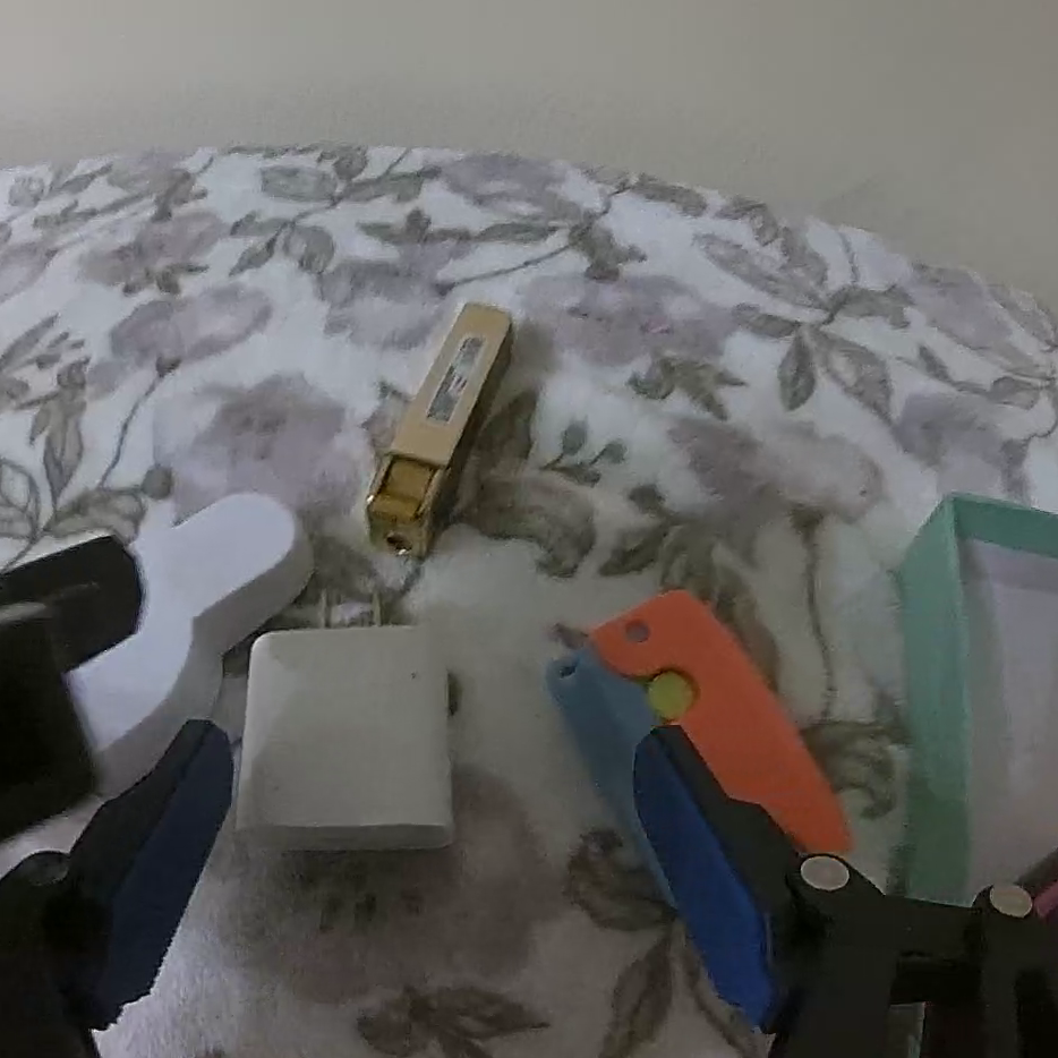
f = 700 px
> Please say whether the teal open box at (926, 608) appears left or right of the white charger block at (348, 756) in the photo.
right
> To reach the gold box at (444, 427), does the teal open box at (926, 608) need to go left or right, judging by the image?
left
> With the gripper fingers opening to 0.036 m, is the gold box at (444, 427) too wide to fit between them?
no
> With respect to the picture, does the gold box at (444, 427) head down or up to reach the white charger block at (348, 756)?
down
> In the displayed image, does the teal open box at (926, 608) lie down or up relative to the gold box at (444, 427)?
down
